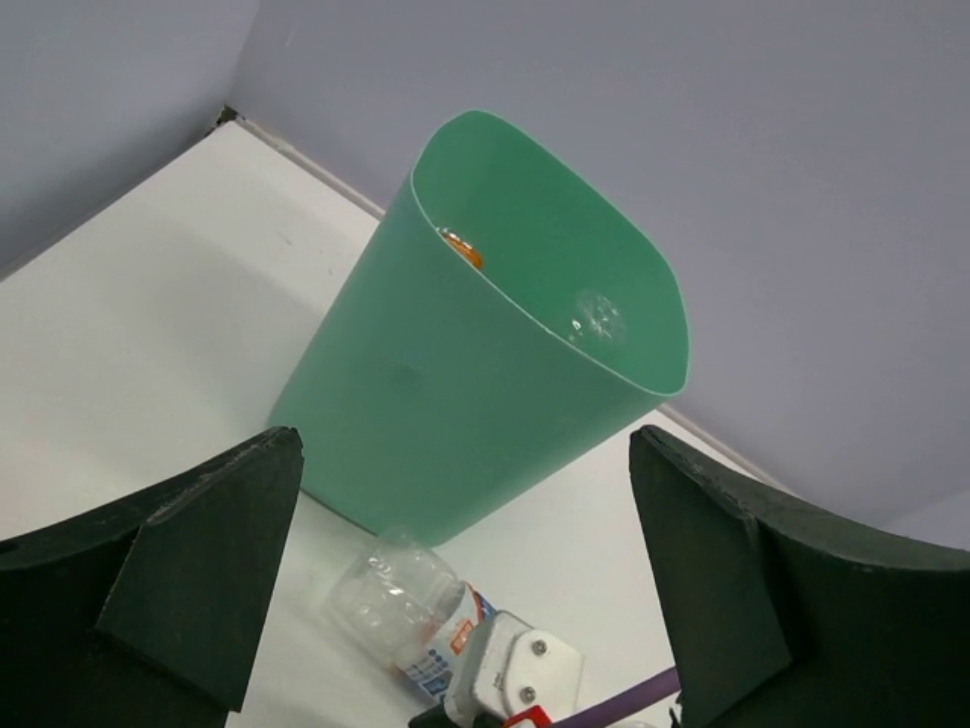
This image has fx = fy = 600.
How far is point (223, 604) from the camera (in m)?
0.11
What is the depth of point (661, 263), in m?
0.46
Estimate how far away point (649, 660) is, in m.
0.56
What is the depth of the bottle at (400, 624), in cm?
39.8
